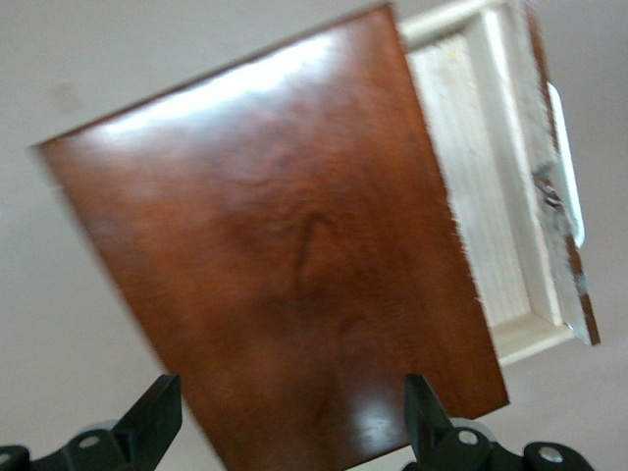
Assess if point (404, 325) is at a larger distance from the camera than point (523, 230).
No.
Assess if point (336, 311) is at a larger distance from the camera than point (132, 441).
Yes.
Assess if point (65, 140) is at a larger distance from the camera than point (566, 287).
No.
For this image, determine the depth of the box at (275, 254).
In this image, the depth of the box at (275, 254) is roughly 11.1 in.
Point (523, 230) to the box at (275, 254), how far?
In the real scene, point (523, 230) and the box at (275, 254) are separated by 9.5 in, point to point.
